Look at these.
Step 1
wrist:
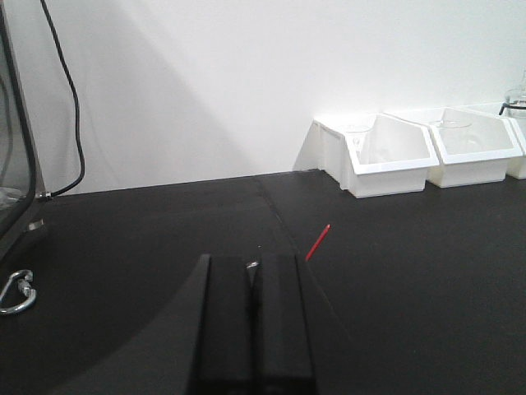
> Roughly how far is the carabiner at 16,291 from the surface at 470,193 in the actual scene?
Roughly 709 mm
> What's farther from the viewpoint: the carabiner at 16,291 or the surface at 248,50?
The surface at 248,50
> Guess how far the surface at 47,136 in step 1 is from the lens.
Roughly 802 mm
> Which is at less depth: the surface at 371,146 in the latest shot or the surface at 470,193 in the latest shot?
The surface at 470,193 in the latest shot
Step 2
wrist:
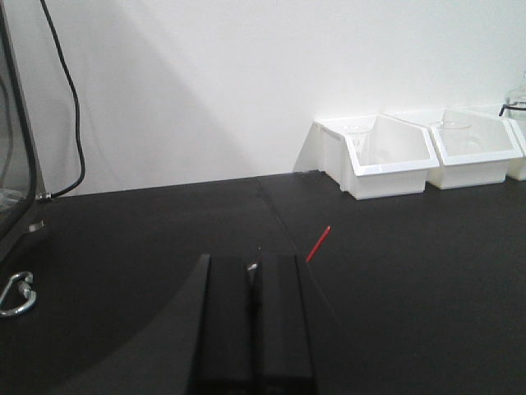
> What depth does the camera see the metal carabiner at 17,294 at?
Roughly 487 mm
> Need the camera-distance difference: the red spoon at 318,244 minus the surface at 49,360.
Roughly 192 mm
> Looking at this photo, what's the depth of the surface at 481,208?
Roughly 655 mm
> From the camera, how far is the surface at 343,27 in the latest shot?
Roughly 838 mm
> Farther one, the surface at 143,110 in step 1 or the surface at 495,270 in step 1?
The surface at 143,110 in step 1
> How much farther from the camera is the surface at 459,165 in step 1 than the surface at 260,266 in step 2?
621 mm
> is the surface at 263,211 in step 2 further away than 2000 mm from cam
No
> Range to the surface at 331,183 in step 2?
Roughly 817 mm
